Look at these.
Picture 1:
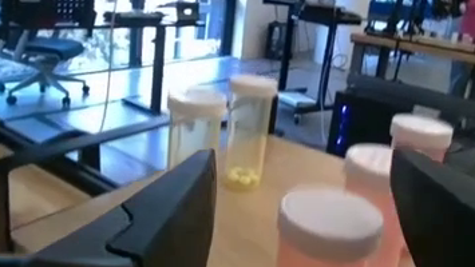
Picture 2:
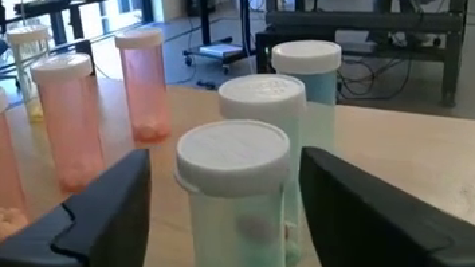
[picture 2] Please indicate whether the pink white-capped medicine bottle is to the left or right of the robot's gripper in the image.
left
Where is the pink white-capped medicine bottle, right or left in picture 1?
right
